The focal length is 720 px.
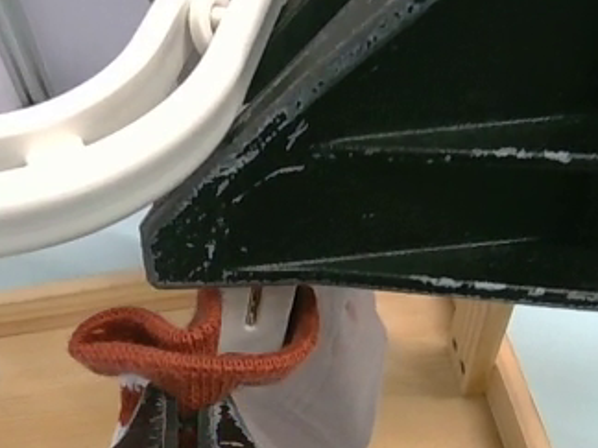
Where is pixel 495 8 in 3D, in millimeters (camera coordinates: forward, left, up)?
(102, -25, 28)

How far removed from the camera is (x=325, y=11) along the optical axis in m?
0.132

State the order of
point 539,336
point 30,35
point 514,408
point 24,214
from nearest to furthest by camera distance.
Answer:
point 24,214 < point 514,408 < point 539,336 < point 30,35

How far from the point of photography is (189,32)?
0.397 ft

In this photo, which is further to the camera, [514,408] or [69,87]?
[69,87]

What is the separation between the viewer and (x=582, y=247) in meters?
0.119

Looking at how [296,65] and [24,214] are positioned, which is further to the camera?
[296,65]

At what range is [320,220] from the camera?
0.117 metres

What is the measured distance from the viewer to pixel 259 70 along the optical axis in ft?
0.417

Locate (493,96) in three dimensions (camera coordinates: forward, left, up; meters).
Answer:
(0.109, -0.027, 0.018)

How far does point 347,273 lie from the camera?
121mm

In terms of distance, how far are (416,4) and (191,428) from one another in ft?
0.238

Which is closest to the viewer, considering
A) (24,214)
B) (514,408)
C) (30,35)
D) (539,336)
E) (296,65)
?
(24,214)

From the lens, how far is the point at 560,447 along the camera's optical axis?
1.763 ft

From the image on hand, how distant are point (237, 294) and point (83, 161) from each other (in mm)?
45

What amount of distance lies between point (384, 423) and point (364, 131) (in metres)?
0.469

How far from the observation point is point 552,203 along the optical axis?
0.117 meters

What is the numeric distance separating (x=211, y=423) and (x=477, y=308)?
1.361 ft

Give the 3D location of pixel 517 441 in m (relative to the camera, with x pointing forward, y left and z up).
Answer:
(0.501, -0.148, -0.149)

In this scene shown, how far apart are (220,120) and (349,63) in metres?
0.021

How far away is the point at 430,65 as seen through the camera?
10.6 cm

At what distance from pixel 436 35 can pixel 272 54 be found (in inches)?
1.39

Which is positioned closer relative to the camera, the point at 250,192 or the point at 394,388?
the point at 250,192
